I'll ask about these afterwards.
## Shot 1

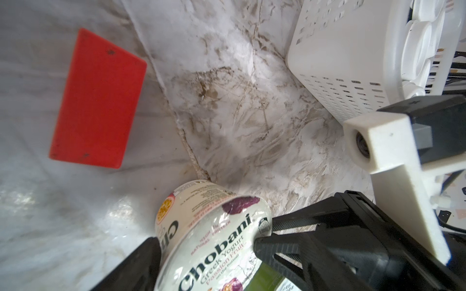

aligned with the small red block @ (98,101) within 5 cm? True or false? false
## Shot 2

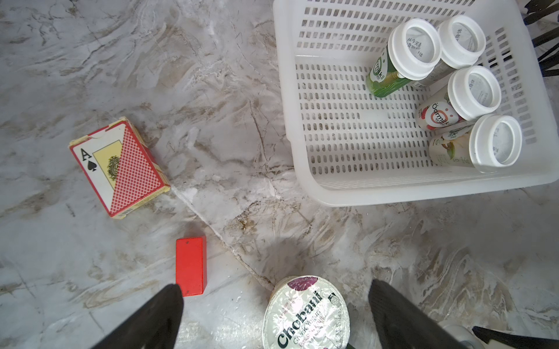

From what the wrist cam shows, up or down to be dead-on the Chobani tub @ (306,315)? down
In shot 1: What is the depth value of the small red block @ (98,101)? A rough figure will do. 8 cm
